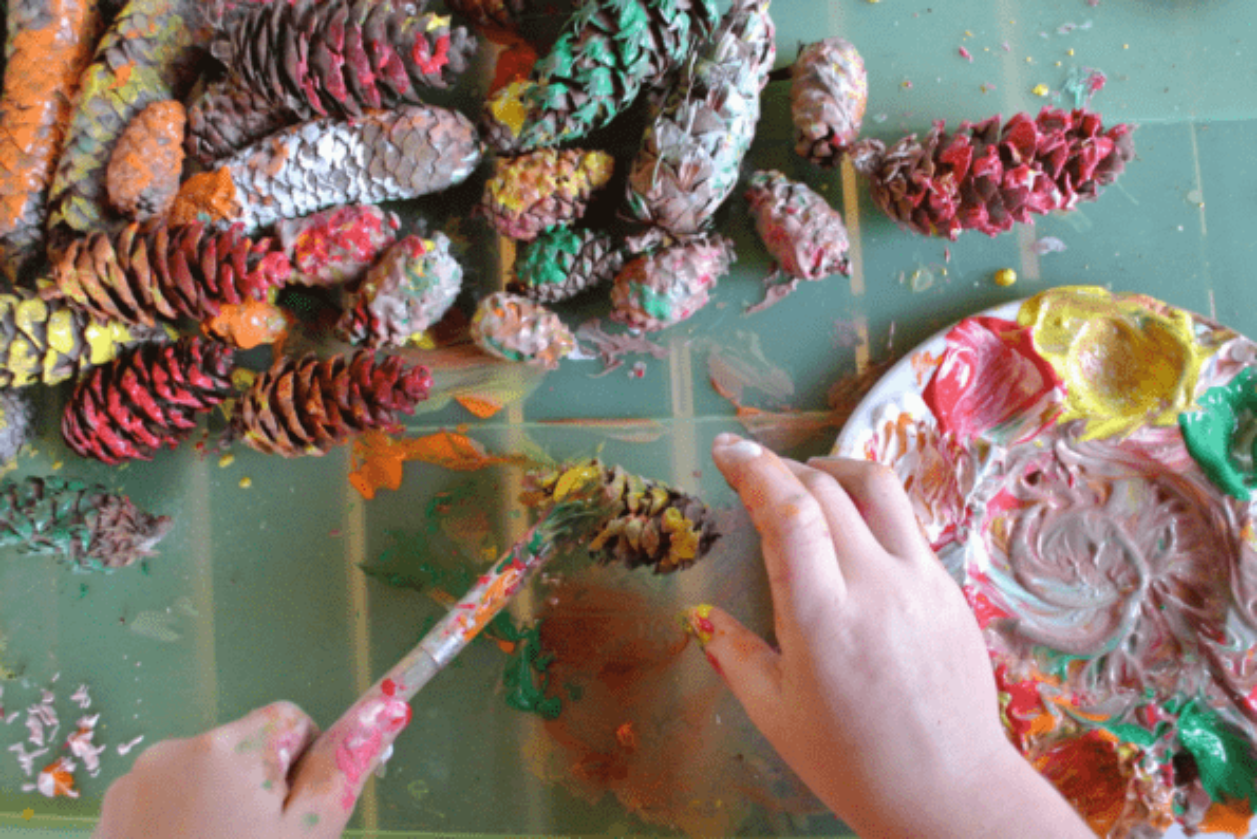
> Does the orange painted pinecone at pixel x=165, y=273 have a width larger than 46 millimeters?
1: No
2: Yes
1
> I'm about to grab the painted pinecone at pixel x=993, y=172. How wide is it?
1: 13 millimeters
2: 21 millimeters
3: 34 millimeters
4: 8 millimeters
3
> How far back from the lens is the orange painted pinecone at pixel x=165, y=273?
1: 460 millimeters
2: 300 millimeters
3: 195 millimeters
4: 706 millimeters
2
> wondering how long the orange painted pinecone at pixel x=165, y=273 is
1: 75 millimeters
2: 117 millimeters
1
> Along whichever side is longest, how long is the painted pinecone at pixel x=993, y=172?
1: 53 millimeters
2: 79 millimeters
2
